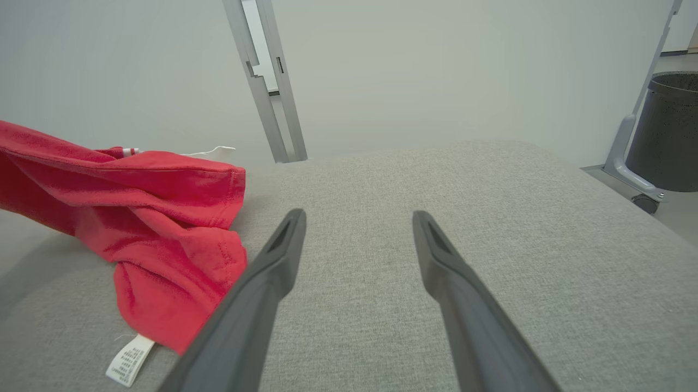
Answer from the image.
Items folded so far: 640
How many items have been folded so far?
640 items

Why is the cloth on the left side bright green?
The cloth on the left is actually red, not green.

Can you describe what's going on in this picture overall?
Two dark gripper fingers reach out over a mostly empty grey surface, with a crumpled piece of cloth with a white tag lying to the left. Behind it is a pale panel with a metal upright, and a dark bin stands at the far right.

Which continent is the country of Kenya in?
Africa

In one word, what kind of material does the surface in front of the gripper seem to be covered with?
Fabric

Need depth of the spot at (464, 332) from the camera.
roughly 6 cm

